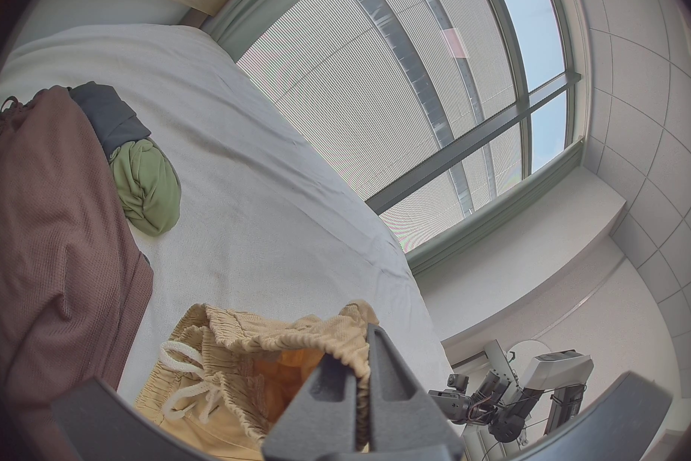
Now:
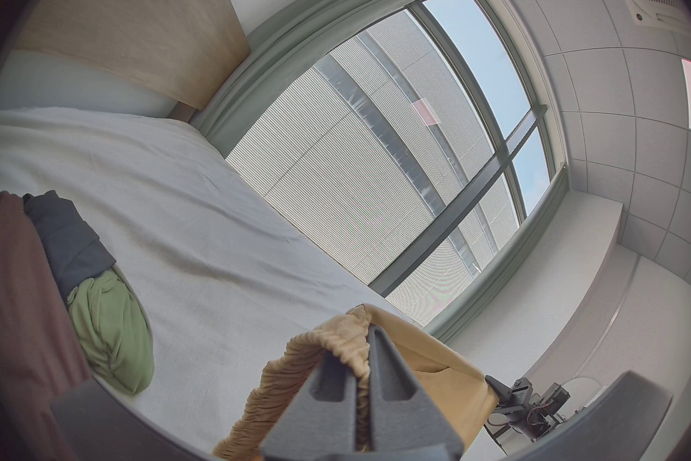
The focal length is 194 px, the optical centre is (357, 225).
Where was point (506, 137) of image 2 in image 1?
[531, 90]
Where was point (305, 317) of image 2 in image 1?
[305, 205]
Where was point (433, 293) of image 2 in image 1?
[424, 221]
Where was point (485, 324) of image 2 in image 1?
[465, 262]
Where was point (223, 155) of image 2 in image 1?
[234, 60]
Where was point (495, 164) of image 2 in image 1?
[512, 112]
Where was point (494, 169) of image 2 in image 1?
[510, 116]
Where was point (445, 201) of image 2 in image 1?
[455, 136]
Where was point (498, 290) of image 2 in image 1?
[485, 234]
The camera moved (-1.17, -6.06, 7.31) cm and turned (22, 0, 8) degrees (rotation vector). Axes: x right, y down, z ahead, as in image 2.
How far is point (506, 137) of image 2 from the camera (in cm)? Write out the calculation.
Match in image 1: (531, 90)
Lens distortion: too large to triangulate
Estimated depth ≈ 147.5 cm
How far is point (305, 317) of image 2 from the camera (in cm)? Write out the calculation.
Match in image 1: (305, 205)
Lens distortion: too large to triangulate
Estimated depth ≈ 46.8 cm
